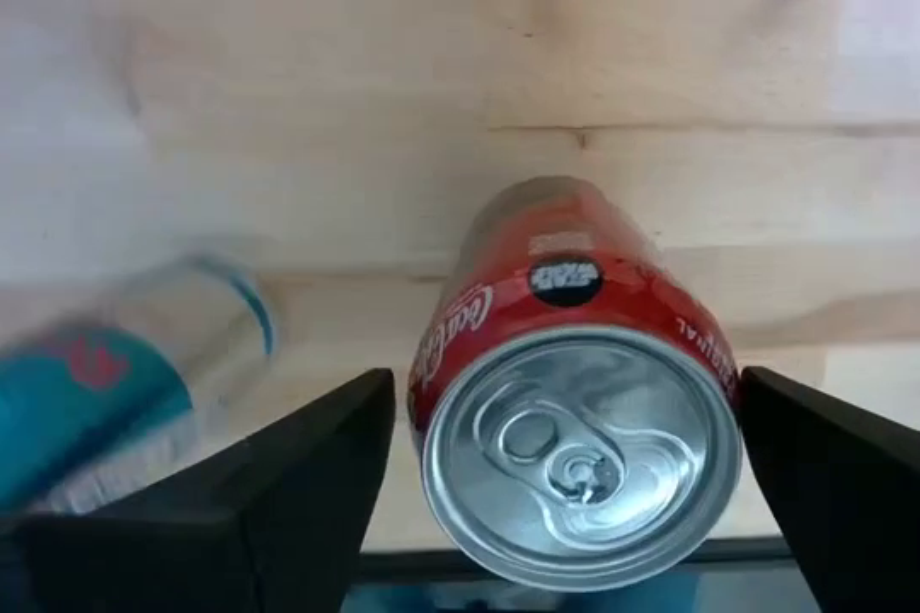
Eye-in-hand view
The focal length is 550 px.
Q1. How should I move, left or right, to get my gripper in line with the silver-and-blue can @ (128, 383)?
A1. left

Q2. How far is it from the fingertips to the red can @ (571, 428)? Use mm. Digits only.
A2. 14

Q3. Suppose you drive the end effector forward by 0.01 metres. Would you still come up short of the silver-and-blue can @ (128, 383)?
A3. Yes.

